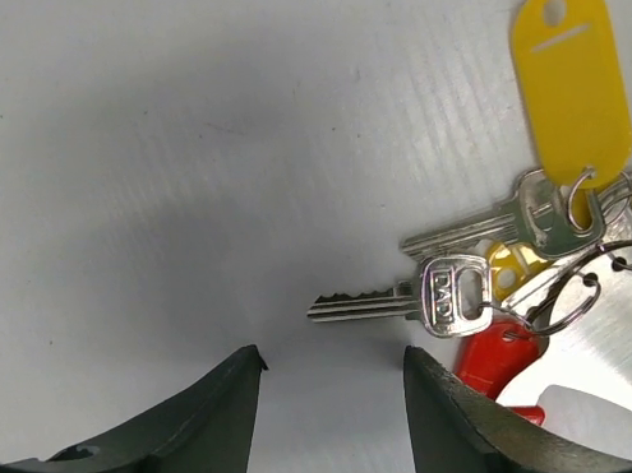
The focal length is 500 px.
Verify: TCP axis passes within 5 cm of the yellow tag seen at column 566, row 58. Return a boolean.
false
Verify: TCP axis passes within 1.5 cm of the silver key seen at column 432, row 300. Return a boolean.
false
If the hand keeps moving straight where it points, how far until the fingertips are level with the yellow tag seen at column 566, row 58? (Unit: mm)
approximately 38 mm
